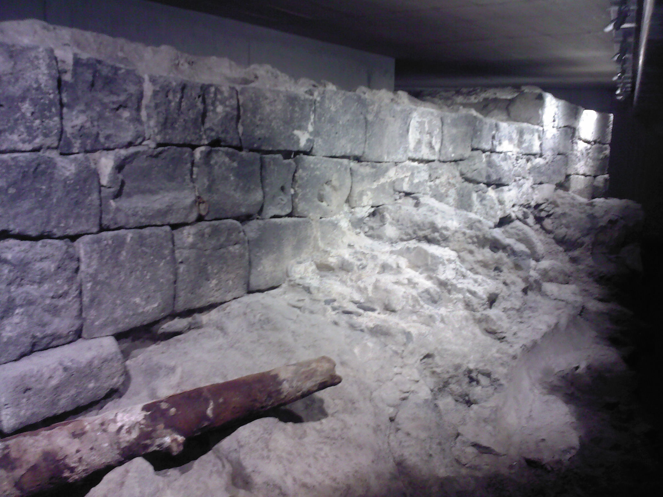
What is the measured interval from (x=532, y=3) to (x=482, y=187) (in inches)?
91.5

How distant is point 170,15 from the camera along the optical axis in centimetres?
361

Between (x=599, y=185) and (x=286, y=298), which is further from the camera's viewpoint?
(x=599, y=185)

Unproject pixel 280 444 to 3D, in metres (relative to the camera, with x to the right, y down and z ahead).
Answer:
(-0.24, 0.92, 2.26)

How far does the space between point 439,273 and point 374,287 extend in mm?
602

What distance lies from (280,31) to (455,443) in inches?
146

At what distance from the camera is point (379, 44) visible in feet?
16.6

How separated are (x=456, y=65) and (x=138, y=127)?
480 cm

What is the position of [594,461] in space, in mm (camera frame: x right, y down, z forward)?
(1500, 1212, 2754)

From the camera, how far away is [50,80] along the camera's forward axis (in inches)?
89.4

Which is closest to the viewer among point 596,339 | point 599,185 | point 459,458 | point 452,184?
point 459,458

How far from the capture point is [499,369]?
3.13 meters

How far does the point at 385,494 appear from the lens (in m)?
2.22

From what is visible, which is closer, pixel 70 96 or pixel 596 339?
pixel 70 96

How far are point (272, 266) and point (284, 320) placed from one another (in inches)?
21.2

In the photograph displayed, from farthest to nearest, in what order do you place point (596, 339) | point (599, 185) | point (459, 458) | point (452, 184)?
point (599, 185)
point (452, 184)
point (596, 339)
point (459, 458)

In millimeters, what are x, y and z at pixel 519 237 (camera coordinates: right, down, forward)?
(2107, -118, 5422)

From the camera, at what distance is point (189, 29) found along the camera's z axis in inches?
147

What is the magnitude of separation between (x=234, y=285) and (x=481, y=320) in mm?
1786

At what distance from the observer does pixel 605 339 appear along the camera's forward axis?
414cm

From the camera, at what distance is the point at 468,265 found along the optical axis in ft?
13.6

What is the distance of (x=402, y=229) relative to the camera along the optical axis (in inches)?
173

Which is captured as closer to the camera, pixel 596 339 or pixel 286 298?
pixel 286 298
